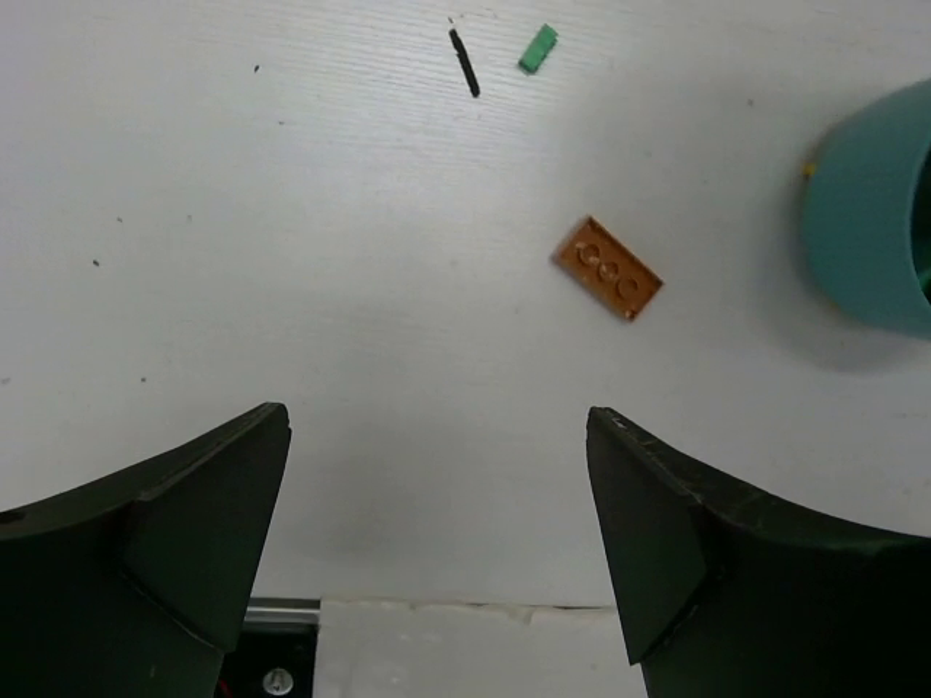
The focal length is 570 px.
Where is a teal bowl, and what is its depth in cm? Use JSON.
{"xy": [867, 197], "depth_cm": 28.7}
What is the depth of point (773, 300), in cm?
36.9
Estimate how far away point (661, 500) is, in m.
0.094
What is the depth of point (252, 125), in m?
0.317
